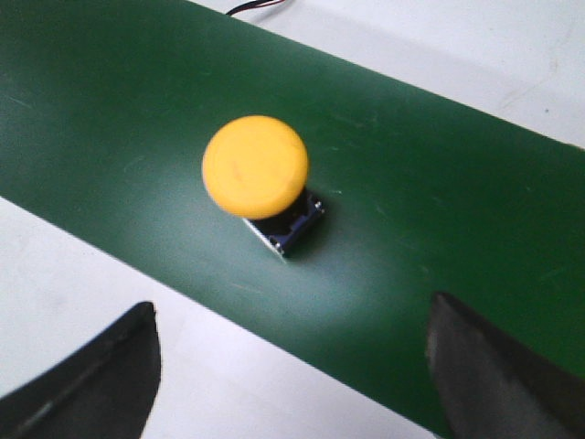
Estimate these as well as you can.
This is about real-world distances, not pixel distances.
Q: Report the point-to-point distance between the spot at (x=50, y=400) and the spot at (x=41, y=248).
A: Going straight from the spot at (x=50, y=400) to the spot at (x=41, y=248) covers 25.7 centimetres.
Q: What's the camera depth reading for the spot at (x=321, y=417)?
A: The distance between the lens and the spot at (x=321, y=417) is 25.3 centimetres.
Q: Which sits closer to the camera, the spot at (x=41, y=248) or the spot at (x=50, y=400), in this frame?
A: Between the spot at (x=50, y=400) and the spot at (x=41, y=248), the nearer to the camera turns out to be the spot at (x=50, y=400).
Q: What's the depth to the spot at (x=490, y=387)?
A: In camera coordinates, the spot at (x=490, y=387) has a depth of 8.4 centimetres.
